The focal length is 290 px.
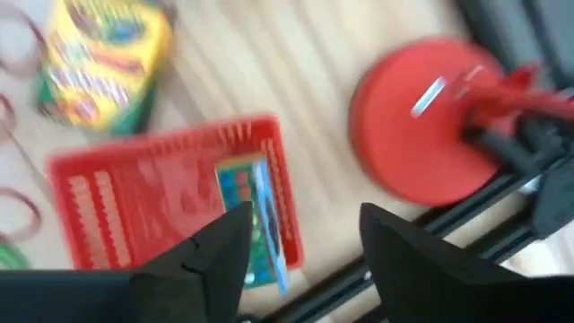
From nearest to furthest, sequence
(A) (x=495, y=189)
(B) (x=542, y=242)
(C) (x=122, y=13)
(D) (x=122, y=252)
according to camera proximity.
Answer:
(C) (x=122, y=13)
(D) (x=122, y=252)
(A) (x=495, y=189)
(B) (x=542, y=242)

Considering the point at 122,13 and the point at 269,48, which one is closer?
the point at 122,13

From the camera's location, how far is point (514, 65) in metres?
0.259

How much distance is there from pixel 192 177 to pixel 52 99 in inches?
4.53

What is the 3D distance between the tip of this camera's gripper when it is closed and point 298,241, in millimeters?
123

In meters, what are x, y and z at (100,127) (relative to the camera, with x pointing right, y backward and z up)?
(-0.137, -0.216, 0.026)

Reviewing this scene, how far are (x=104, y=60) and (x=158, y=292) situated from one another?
0.228m

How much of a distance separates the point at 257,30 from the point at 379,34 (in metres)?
0.112

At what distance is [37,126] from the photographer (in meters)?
0.236

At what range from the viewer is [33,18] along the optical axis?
231mm

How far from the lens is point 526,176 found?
0.846 feet

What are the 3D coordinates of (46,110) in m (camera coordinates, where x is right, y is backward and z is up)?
(-0.175, -0.211, 0.038)

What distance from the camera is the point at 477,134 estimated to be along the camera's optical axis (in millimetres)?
244

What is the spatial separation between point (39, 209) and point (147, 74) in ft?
0.484

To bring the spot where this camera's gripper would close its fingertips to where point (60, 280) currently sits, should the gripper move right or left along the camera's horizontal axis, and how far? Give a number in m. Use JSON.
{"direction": "left", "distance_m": 0.037}

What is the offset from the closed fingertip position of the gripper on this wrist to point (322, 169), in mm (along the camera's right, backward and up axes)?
(24, -158, 13)

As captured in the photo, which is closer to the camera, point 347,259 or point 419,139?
point 419,139

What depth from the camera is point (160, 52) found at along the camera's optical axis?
223 millimetres

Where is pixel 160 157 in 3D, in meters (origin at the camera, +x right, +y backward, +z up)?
(-0.105, -0.246, 0.005)

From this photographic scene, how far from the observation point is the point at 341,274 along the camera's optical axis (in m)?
0.268

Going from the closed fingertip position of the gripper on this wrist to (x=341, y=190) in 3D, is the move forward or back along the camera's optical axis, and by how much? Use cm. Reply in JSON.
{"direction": "forward", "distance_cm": 16.1}

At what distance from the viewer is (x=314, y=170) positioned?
266 millimetres

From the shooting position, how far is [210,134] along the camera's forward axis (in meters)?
0.209

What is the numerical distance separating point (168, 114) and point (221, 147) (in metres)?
0.055

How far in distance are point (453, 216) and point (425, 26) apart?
17.9 cm

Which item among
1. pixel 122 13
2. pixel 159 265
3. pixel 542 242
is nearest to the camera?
pixel 159 265

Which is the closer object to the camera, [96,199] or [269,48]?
[96,199]
